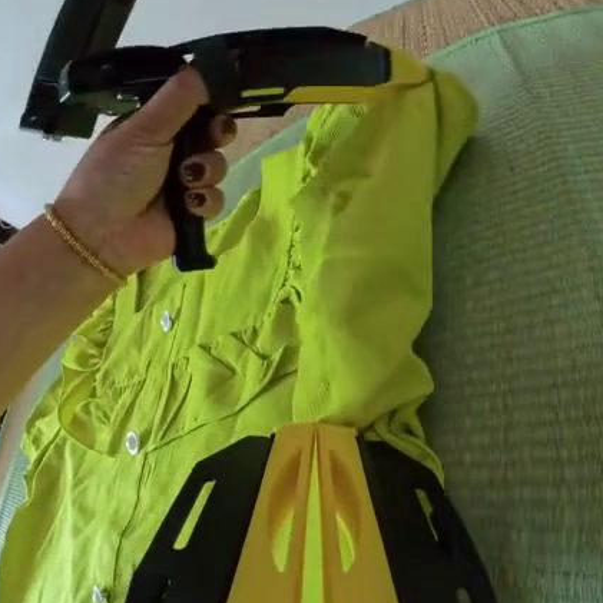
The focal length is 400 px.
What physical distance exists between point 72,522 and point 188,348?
0.21 metres

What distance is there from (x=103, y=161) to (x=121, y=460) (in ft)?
0.79

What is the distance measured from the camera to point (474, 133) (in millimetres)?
244

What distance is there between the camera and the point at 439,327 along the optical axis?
177mm

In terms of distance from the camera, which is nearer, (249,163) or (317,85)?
(317,85)

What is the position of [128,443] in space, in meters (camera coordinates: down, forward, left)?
(0.107, 0.296, 0.144)

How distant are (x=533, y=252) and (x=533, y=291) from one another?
0.02 meters

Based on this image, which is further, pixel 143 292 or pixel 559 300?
pixel 143 292

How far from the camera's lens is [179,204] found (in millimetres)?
219

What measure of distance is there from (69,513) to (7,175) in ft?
3.38

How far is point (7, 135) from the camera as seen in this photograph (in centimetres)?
83.6

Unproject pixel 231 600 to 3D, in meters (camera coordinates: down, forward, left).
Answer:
(0.051, 0.056, 0.013)

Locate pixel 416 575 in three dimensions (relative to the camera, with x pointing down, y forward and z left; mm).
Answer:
(50, 61, -22)

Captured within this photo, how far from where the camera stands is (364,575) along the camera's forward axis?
0.06 metres

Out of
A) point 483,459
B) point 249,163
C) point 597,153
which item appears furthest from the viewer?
point 249,163

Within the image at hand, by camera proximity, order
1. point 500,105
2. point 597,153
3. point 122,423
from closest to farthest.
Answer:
1. point 597,153
2. point 500,105
3. point 122,423

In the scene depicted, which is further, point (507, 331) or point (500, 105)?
point (500, 105)

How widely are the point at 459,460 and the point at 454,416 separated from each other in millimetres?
19

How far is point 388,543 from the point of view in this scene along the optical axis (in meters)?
0.07

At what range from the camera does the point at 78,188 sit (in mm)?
193

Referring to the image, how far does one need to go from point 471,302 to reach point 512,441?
6.7cm

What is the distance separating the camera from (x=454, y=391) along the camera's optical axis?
15.3 cm

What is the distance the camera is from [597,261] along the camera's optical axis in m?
0.14
